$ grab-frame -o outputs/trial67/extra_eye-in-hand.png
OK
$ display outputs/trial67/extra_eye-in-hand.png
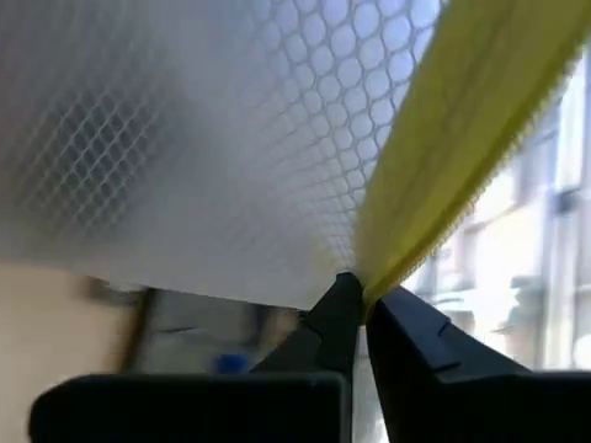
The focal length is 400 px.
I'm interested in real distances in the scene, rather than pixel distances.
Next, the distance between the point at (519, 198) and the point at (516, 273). 0.73 meters.
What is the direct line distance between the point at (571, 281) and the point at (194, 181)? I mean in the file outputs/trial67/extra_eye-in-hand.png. 3.46 meters.
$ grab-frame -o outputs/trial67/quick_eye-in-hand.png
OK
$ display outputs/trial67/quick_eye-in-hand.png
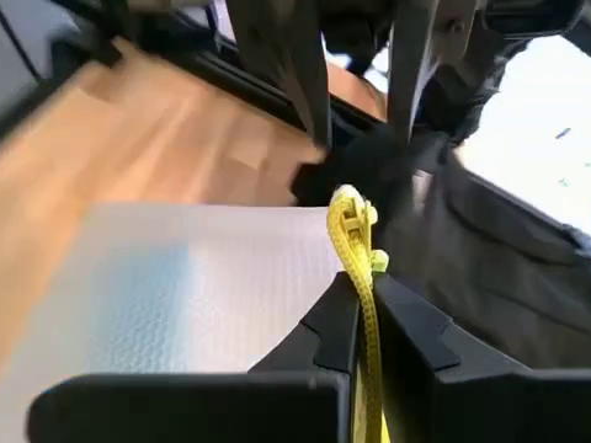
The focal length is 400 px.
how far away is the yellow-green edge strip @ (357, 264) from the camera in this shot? 0.09 meters.
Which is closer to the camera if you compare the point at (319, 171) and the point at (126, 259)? The point at (126, 259).
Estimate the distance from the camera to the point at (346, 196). 0.10 meters.
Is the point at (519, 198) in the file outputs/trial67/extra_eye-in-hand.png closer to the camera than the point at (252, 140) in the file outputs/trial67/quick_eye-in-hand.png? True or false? False.
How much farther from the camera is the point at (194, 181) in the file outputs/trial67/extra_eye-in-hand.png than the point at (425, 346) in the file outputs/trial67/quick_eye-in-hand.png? 0.10 meters.
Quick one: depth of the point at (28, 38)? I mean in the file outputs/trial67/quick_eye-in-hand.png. 0.38 meters.
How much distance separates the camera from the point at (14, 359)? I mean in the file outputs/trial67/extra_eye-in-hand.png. 0.33 meters.
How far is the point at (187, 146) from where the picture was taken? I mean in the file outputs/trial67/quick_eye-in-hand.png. 0.39 meters.
